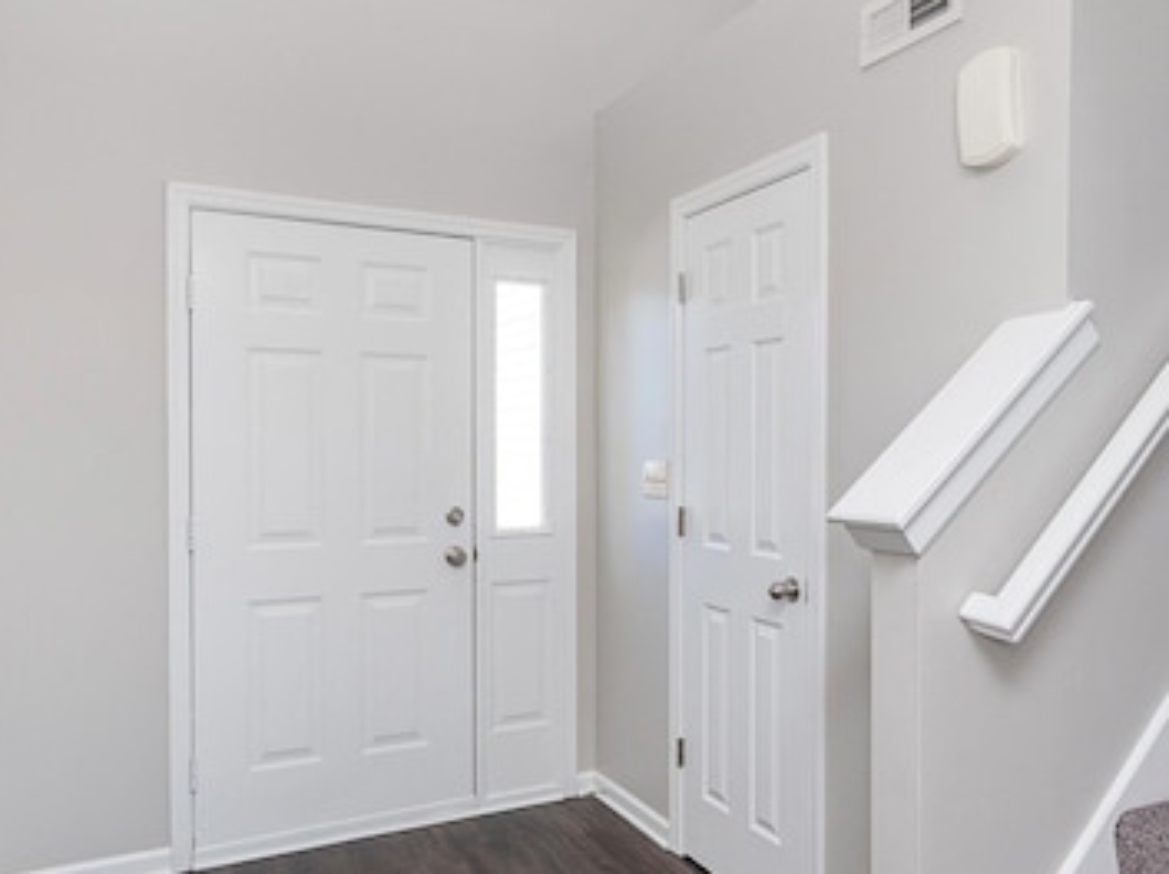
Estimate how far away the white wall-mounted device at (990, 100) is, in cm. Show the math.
Edges: (992, 47), (991, 169)
Physical size ≈ 25.5 cm
Size in the image = √((992 − 991)² + (169 − 47)²) = 122 px
Focal length ≈ 890 px
Depth = focal length × physical size ÷ size in the image = 890 × 25.5 ÷ 122 = 186.0 cm
